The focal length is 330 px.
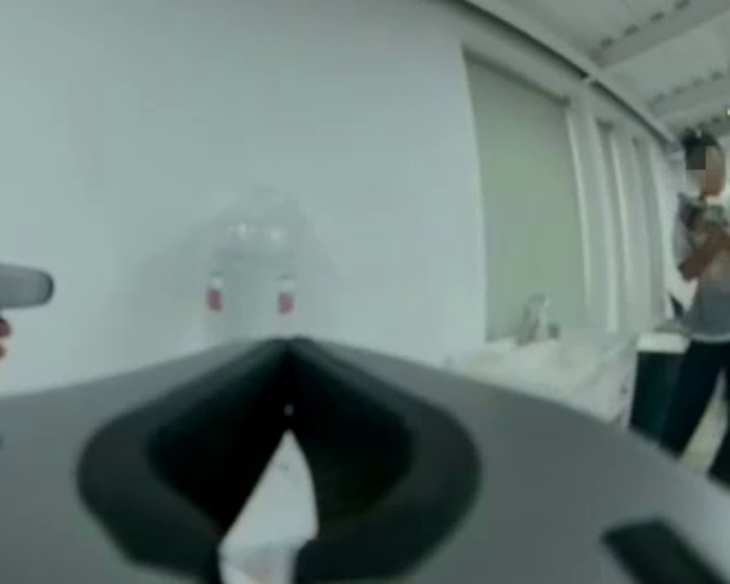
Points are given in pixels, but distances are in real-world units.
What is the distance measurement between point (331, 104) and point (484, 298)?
1.151m

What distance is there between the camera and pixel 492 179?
1.951m

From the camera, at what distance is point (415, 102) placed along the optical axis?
1.393m

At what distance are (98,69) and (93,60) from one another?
43 millimetres

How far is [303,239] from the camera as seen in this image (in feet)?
3.778

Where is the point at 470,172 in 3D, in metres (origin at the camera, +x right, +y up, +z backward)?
(0.546, 0.560, -1.595)

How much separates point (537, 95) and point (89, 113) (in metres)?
3.003

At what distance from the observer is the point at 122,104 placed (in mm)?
761

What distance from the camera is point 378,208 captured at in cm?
131.0

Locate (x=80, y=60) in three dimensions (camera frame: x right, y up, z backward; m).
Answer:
(-0.936, 0.711, -0.650)

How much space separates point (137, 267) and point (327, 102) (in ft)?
3.074

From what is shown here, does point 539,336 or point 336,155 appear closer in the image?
point 336,155

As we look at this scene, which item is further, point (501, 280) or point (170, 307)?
point (501, 280)

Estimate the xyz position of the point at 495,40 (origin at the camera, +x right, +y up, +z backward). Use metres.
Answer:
(0.955, 1.546, -1.761)

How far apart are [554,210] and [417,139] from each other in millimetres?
1524

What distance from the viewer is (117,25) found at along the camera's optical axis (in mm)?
687

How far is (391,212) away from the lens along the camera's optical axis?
134.6 cm

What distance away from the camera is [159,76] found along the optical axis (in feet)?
2.650

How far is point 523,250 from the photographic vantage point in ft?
6.988

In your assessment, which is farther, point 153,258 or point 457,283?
point 457,283

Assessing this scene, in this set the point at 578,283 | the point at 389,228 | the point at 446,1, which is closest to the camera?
the point at 389,228

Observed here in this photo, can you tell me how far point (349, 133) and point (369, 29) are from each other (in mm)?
589

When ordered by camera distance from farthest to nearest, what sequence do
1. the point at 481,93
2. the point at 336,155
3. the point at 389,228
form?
the point at 481,93 → the point at 389,228 → the point at 336,155
